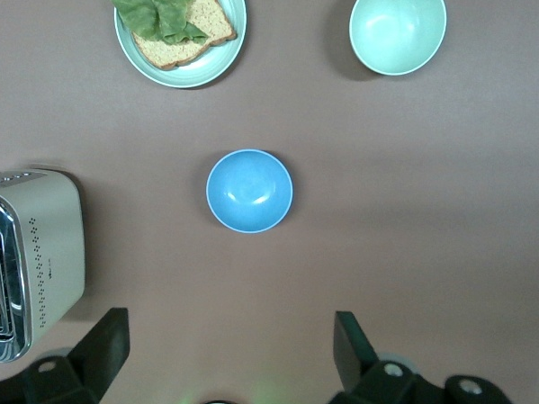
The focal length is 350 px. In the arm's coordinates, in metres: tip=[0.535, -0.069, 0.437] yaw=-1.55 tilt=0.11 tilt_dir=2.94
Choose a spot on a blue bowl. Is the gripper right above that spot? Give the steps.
Blue bowl: pixel (249, 187)
Going straight down, the gripper lands at: (253, 185)
Offset right in the image: about -0.008 m
Offset up in the image: about -0.004 m
Image right, in the arm's axes = (cos(yaw), sin(yaw)) = (cos(-1.55), sin(-1.55)) = (0.021, -1.000)
Image up, in the arm's axes = (-sin(yaw), cos(yaw)) = (1.000, 0.021)
Move = offset right * image right + offset up * image up = -0.008 * (0.021, -1.000) + (-0.004) * (1.000, 0.021) = (-0.004, 0.008) m
New position = tip + move = (0.535, -0.069) + (-0.004, 0.008) = (0.531, -0.061) m
Distance to move = sqrt((-0.004)^2 + 0.008^2) = 0.009 m
Lined up (within 0.02 m)? 0.009 < 0.02, so yes
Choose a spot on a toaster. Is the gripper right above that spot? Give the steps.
Toaster: pixel (23, 250)
Going straight down, the gripper lands at: (253, 185)
Offset right in the image: about -0.298 m
Offset up in the image: about -0.056 m
Image right, in the arm's axes = (cos(yaw), sin(yaw)) = (cos(-1.55), sin(-1.55)) = (0.021, -1.000)
Image up, in the arm's axes = (-sin(yaw), cos(yaw)) = (1.000, 0.021)
Move = offset right * image right + offset up * image up = -0.298 * (0.021, -1.000) + (-0.056) * (1.000, 0.021) = (-0.062, 0.297) m
New position = tip + move = (0.535, -0.069) + (-0.062, 0.297) = (0.473, 0.228) m
Distance to move = sqrt((-0.062)^2 + 0.297^2) = 0.303 m
Lined up (within 0.02 m)? 0.303 >= 0.02, so no
